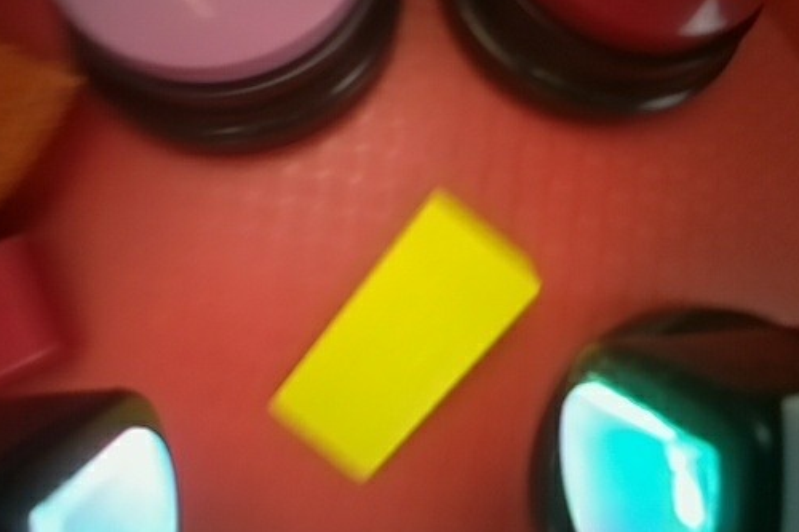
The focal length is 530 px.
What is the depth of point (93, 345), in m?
0.124
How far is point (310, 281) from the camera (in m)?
0.130
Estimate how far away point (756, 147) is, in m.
0.145
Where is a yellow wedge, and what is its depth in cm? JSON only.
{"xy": [405, 329], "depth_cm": 11.7}
